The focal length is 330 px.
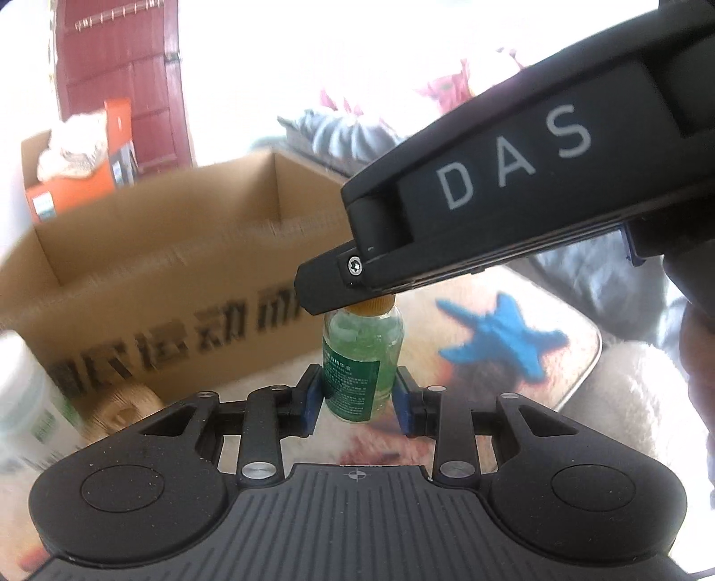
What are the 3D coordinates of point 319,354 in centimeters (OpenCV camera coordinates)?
(-3.1, 4.4, 24.6)

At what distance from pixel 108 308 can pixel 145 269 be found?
3.2 centimetres

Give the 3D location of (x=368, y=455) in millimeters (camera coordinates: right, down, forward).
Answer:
(4, 93, 179)

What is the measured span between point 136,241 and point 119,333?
8.22 inches

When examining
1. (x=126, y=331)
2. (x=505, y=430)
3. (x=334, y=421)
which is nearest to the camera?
(x=505, y=430)

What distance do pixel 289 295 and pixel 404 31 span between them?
2.293 meters

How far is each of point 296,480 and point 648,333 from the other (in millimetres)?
342

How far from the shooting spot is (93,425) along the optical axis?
0.434ft

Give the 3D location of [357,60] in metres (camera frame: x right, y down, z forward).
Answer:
(-0.029, -1.455, 1.719)

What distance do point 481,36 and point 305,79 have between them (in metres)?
1.096

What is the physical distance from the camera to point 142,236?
0.310 metres

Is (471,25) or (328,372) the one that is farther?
(471,25)

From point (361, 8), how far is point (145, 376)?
2300mm

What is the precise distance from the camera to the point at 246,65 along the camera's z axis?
149.0 cm

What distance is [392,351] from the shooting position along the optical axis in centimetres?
11.7

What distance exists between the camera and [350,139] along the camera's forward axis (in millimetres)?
712

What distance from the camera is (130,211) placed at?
28.9 centimetres

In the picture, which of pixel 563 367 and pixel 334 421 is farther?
pixel 563 367

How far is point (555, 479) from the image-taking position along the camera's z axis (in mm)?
52

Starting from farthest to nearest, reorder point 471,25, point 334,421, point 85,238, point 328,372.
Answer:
point 471,25 > point 85,238 > point 334,421 > point 328,372

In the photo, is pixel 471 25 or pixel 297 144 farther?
pixel 471 25

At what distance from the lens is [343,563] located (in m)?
0.039

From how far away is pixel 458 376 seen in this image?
22.7 cm
